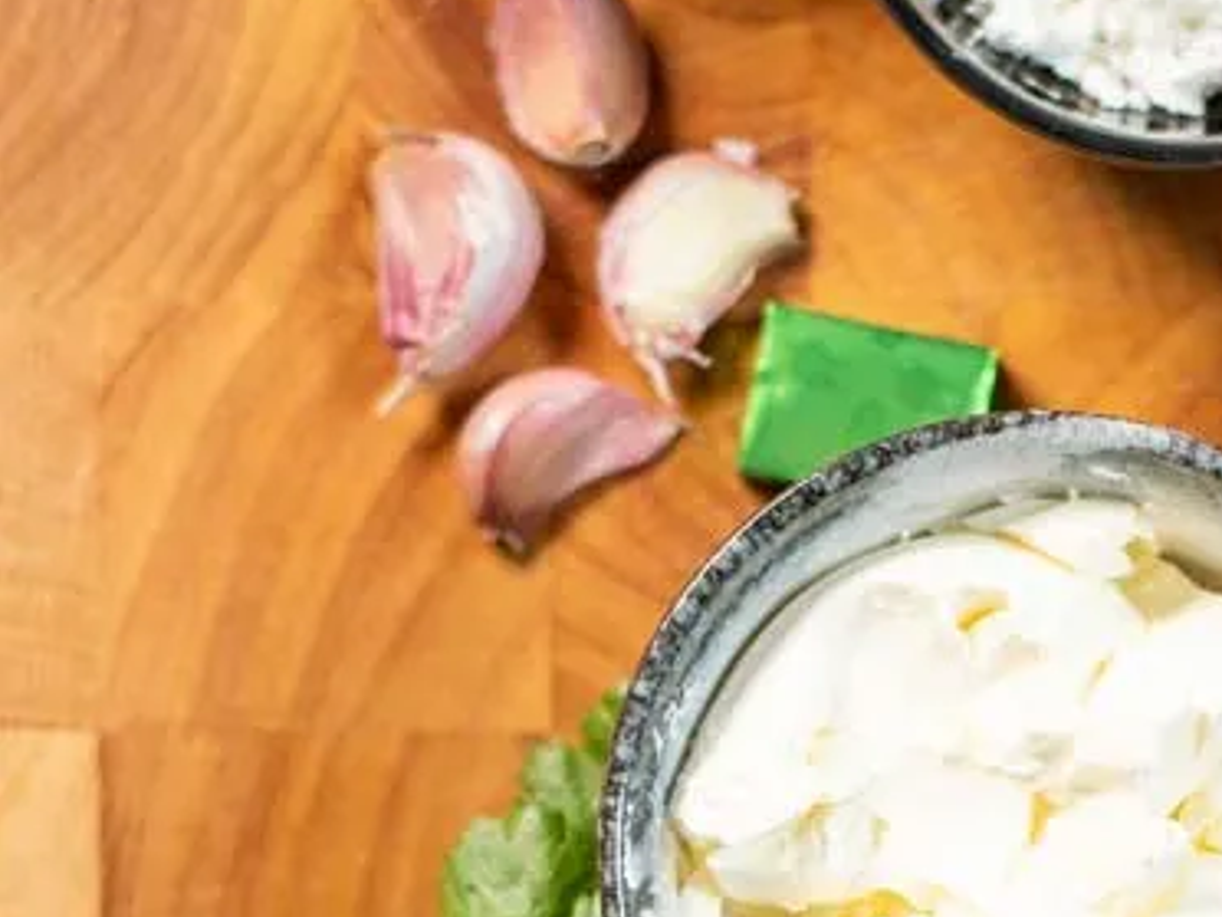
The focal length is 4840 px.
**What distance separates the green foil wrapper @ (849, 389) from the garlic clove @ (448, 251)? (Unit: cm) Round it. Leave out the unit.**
6

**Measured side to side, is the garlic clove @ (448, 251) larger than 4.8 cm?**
no

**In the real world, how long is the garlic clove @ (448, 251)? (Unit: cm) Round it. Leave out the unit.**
3

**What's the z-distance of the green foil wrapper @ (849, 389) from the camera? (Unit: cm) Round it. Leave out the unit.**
67

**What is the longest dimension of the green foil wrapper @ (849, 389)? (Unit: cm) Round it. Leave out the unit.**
4

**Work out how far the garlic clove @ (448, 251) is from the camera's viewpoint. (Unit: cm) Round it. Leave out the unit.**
66

